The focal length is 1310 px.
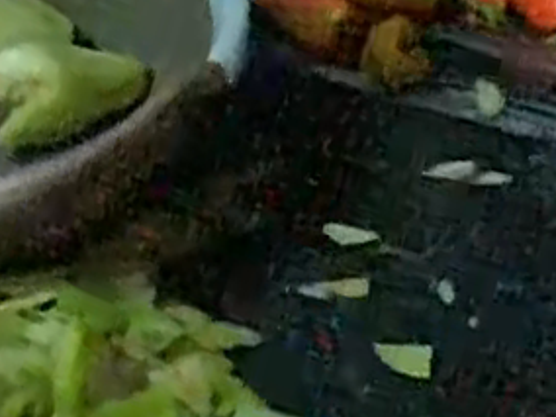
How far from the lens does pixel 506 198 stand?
93.3 centimetres

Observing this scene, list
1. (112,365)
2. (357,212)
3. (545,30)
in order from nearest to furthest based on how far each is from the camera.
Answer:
(112,365), (357,212), (545,30)

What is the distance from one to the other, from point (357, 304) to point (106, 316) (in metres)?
0.172

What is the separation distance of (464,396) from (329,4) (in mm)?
335

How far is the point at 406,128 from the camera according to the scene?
0.941m

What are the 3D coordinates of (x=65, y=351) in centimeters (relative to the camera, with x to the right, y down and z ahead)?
(-11.7, 7.9, 71.8)

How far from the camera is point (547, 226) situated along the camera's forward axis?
925 millimetres

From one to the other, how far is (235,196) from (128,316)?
0.125 m

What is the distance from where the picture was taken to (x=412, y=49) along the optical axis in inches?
38.74

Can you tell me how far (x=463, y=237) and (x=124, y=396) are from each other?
26.6cm

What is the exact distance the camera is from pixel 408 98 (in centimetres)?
95.7

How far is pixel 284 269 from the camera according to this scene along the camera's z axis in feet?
2.795

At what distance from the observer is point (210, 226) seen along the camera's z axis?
846 millimetres

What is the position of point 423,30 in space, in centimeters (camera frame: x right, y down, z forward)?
(10.9, -13.4, 99.5)

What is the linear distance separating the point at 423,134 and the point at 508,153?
62 mm

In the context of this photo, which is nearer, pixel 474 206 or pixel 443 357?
pixel 443 357

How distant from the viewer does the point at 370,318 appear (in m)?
0.850

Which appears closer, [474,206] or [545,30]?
[474,206]

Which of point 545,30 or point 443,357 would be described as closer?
point 443,357

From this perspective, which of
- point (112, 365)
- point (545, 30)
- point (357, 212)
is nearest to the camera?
point (112, 365)

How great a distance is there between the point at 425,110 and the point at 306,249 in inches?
6.35

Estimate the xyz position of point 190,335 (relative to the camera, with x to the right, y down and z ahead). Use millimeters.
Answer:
(-54, 79, 810)

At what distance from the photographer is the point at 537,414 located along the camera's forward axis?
83.4cm
